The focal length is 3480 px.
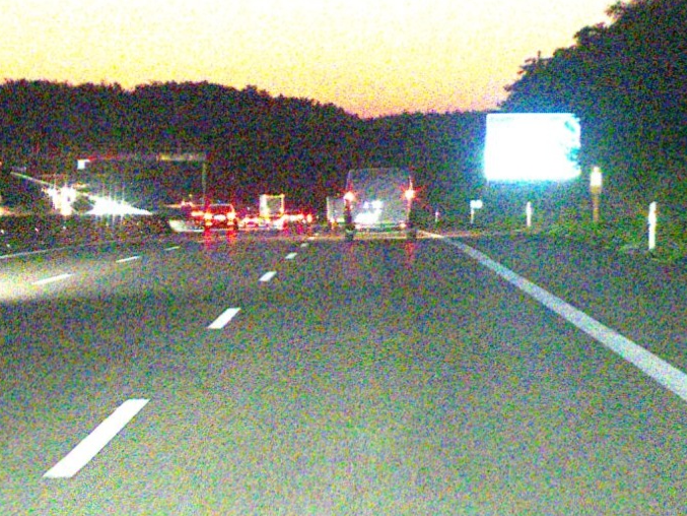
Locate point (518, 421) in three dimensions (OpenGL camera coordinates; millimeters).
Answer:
(1091, -1010, -21711)

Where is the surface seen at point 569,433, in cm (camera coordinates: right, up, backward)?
(135, -104, -2073)

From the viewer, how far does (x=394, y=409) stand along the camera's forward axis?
2285 cm

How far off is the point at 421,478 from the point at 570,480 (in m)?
0.76

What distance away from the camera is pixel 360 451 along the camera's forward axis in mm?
19435

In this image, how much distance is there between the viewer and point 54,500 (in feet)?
54.0

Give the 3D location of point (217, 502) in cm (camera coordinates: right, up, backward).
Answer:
(-59, -114, -1641)

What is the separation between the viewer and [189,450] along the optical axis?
765 inches

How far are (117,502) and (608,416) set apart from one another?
6418 mm

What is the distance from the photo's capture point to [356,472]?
18053 mm

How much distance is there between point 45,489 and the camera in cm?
1711

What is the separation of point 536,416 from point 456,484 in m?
4.99

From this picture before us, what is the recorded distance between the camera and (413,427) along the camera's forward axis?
2116 centimetres

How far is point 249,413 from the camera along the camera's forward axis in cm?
2260

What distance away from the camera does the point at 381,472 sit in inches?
713
